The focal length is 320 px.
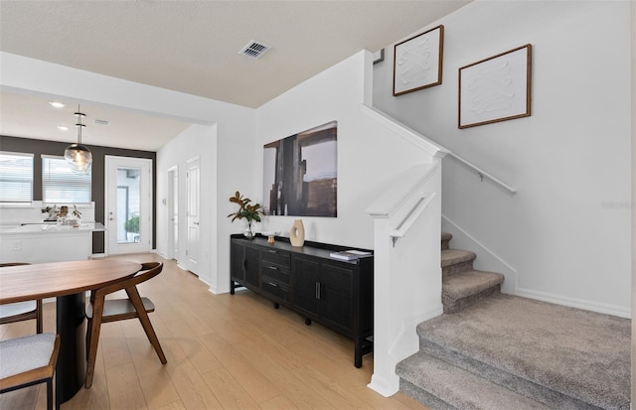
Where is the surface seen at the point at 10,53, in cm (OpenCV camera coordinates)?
(-299, -148, 311)

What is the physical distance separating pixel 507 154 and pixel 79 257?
18.1 ft

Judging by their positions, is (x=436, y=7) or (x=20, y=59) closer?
(x=436, y=7)

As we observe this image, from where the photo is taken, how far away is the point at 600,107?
246cm

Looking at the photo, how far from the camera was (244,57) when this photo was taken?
10.7 feet

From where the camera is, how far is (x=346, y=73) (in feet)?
10.9

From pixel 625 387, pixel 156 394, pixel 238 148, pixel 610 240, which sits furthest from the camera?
pixel 238 148

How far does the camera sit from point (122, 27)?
8.87 ft

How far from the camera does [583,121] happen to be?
100 inches

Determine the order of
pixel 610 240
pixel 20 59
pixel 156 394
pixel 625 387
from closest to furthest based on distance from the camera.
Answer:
pixel 625 387 → pixel 156 394 → pixel 610 240 → pixel 20 59

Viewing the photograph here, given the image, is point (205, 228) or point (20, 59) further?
point (205, 228)

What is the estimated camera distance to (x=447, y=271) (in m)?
2.92

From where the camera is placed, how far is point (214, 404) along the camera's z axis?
1989mm

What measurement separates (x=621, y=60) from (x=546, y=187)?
1037mm

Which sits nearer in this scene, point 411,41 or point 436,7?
point 436,7

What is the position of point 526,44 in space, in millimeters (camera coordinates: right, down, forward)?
(1843, -1425, 2830)

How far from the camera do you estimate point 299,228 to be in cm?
362

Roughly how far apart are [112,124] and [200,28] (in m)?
3.93

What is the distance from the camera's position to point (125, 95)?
149 inches

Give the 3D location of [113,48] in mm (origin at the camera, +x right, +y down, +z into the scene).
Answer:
(-1936, -1489, 3031)

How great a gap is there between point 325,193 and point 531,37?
2.35m

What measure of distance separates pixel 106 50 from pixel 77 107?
7.44ft

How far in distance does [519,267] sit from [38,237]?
575 cm
